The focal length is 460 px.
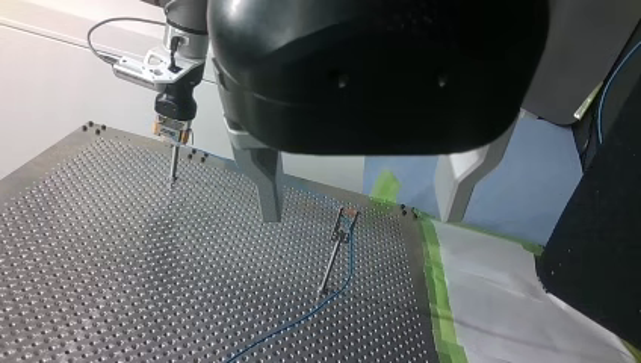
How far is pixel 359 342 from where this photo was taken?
70.4 cm

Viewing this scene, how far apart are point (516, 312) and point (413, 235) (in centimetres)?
26.1

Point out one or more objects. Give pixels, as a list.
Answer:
- clip post [333, 262]

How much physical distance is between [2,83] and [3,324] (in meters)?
1.285

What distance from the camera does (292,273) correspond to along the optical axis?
80.6 cm

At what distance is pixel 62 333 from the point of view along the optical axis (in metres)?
0.579

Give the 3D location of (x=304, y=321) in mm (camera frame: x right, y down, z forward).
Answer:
(-33, 194, 712)

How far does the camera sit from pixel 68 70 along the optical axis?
4.873 feet

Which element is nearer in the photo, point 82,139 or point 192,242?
point 192,242

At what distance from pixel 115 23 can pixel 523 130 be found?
4.768 feet

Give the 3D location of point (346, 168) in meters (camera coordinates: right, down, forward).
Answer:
(0.072, -0.092, 1.555)

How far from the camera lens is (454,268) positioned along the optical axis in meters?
0.969

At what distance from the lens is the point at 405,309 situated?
805 millimetres

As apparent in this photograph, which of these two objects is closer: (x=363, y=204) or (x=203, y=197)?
(x=203, y=197)

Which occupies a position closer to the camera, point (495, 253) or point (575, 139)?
point (495, 253)

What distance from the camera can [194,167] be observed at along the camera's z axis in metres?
1.033

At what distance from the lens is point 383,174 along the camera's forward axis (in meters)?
1.141

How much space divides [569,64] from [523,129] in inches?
9.01
